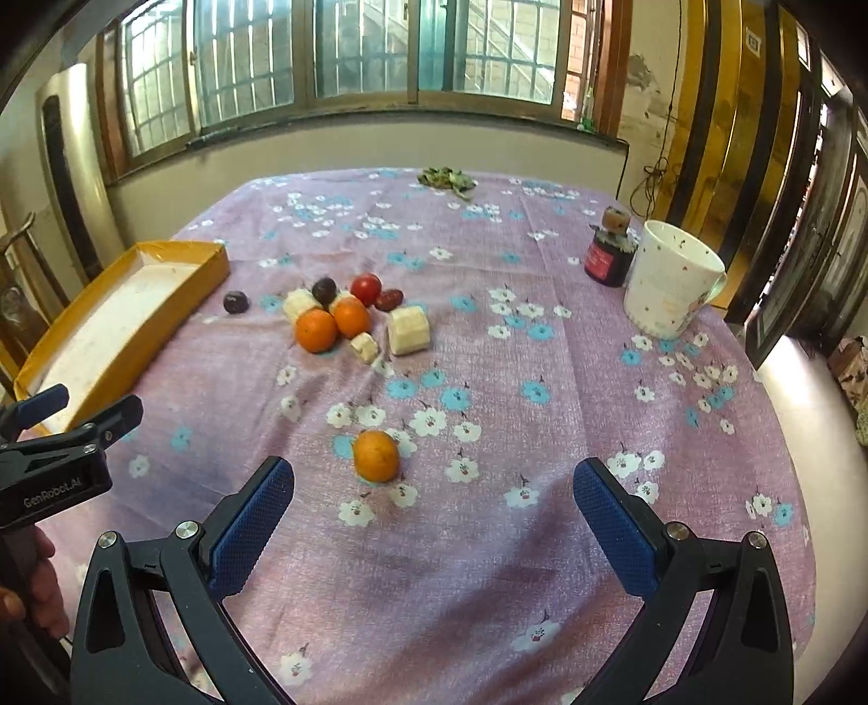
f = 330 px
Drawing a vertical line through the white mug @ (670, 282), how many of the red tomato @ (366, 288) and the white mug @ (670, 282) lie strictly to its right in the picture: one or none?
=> none
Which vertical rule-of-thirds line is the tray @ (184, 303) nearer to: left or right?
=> left
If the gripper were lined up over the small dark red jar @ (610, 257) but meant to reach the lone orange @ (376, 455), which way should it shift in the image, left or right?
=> left
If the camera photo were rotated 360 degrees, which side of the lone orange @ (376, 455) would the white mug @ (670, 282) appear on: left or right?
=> right
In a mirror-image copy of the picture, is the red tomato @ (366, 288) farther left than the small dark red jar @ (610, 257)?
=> no
